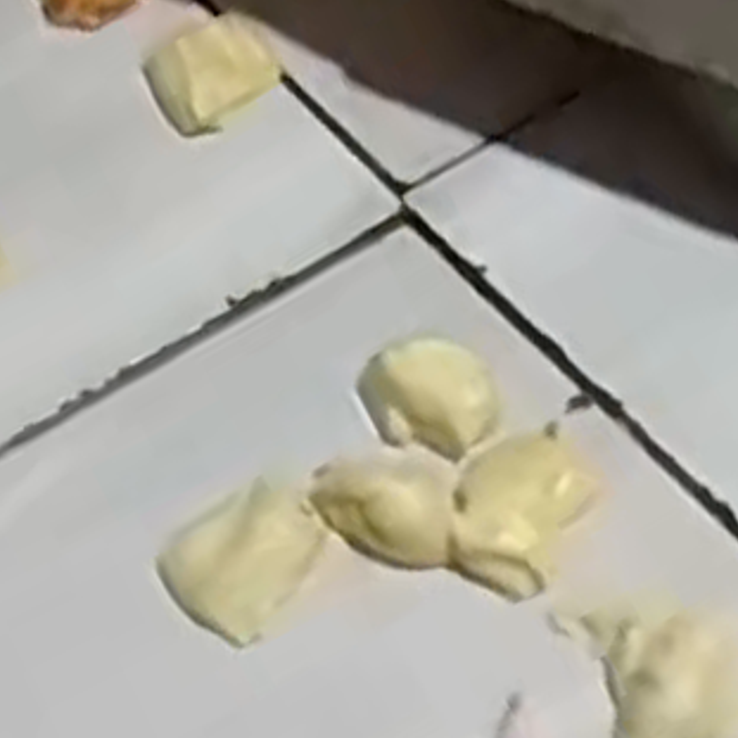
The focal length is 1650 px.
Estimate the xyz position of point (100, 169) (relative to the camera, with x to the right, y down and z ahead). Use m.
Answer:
(-0.115, -0.085, 0.704)

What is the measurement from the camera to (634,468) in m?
0.60

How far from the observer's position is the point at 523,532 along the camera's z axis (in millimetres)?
582

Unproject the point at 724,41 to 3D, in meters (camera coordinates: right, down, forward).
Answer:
(0.128, -0.119, 0.628)

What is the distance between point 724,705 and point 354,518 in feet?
0.46

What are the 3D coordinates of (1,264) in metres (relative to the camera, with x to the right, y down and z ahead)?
(-0.151, -0.043, 0.672)

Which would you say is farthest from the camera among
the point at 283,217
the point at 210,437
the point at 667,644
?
the point at 283,217

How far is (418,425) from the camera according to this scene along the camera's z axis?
1.998 ft

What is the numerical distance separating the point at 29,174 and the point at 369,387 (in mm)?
189

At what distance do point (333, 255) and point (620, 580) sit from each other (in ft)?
0.60

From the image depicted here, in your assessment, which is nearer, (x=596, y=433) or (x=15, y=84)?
(x=596, y=433)

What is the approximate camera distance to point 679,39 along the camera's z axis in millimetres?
636

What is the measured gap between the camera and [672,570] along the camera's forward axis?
0.58 m

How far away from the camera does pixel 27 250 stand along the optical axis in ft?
2.22

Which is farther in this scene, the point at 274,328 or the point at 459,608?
the point at 274,328

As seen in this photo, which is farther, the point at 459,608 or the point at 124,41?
the point at 124,41

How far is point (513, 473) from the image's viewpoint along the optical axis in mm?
592

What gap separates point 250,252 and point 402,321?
0.225 feet

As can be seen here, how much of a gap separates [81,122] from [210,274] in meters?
0.10

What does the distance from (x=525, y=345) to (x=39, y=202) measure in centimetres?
21.3

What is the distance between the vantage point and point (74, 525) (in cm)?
58.6

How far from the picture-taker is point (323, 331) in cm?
65.1

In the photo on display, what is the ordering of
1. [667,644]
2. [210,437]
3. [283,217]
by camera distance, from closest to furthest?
[667,644]
[210,437]
[283,217]
